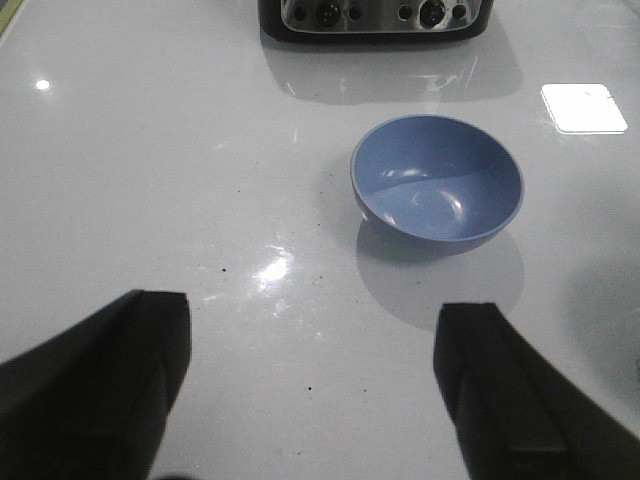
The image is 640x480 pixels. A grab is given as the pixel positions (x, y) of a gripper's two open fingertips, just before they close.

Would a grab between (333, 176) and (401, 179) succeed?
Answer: Yes

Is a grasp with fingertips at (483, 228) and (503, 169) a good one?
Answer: No

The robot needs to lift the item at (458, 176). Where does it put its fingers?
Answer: [[451, 196], [536, 198]]

